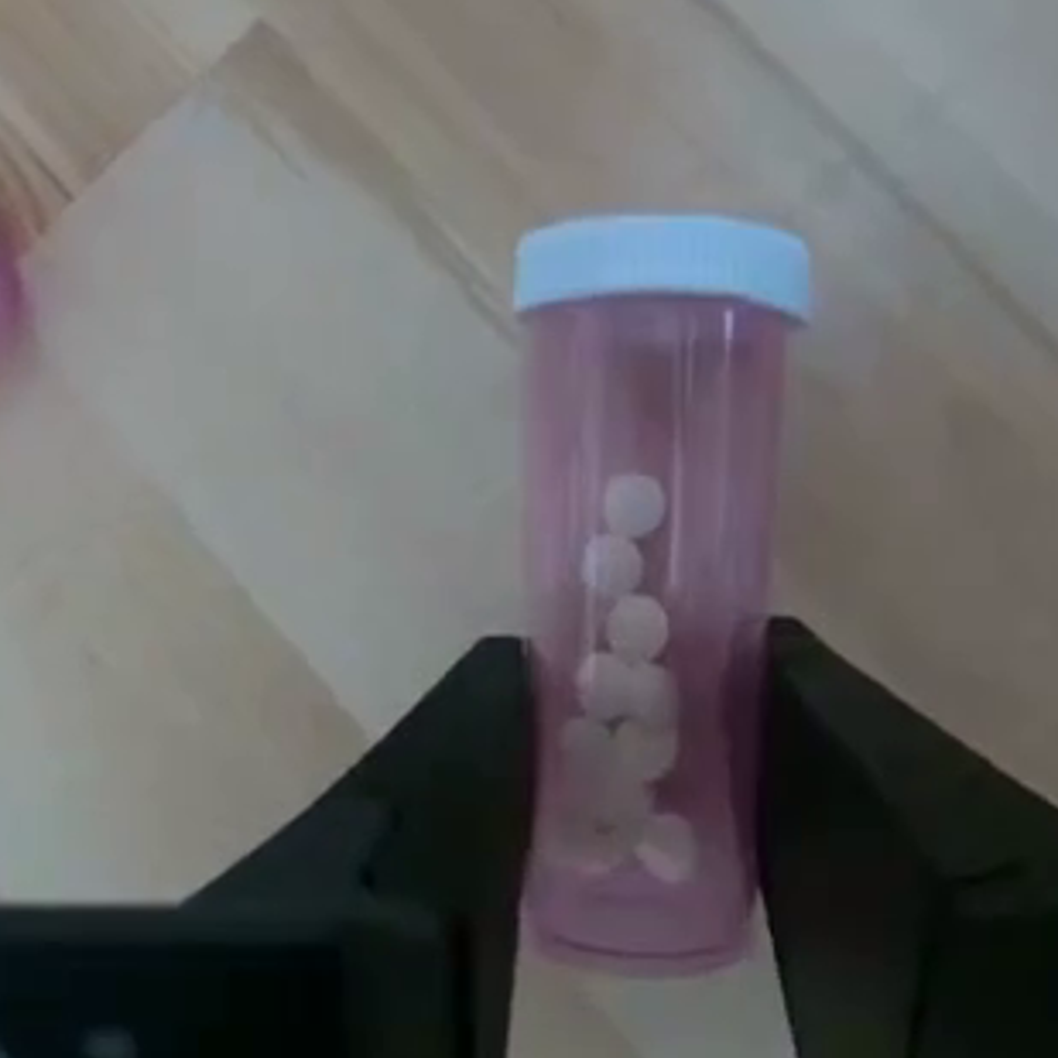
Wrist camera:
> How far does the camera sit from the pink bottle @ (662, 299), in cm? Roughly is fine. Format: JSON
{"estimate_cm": 9}
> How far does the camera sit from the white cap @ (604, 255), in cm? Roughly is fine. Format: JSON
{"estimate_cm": 9}
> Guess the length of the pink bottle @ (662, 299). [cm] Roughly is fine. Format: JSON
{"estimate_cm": 6}
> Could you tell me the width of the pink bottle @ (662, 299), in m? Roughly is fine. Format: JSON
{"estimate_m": 0.02}
